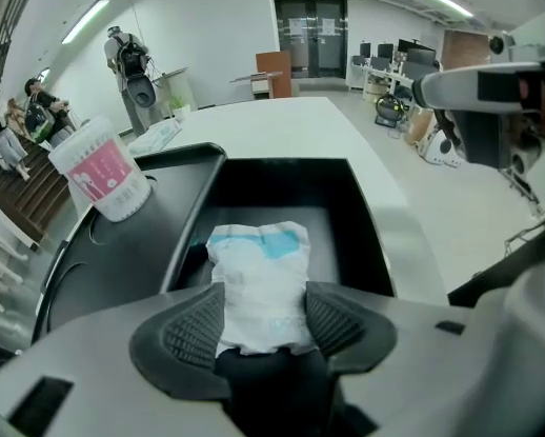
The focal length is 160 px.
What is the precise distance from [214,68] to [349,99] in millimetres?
2802

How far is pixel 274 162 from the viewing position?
0.480 ft

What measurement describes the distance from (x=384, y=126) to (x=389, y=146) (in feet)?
2.145

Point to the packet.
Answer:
(259,263)

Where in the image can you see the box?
(100, 173)

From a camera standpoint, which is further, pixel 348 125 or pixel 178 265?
pixel 348 125

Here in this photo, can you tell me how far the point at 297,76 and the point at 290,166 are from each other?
5.138 meters

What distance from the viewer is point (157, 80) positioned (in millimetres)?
1528

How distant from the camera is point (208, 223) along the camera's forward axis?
141 millimetres

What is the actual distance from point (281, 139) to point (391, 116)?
8.600ft

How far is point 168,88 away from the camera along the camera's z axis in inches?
64.04

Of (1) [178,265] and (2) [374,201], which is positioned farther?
(2) [374,201]

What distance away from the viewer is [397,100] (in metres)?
1.647

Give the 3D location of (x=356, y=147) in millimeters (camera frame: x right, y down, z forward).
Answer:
(154, -126, 255)

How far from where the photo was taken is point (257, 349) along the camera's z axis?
82 millimetres

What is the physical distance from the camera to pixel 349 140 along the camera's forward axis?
0.273 meters

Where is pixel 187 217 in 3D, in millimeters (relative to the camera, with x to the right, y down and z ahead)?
(-58, 0, 101)

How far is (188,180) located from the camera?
0.408ft

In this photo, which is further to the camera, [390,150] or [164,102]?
[164,102]
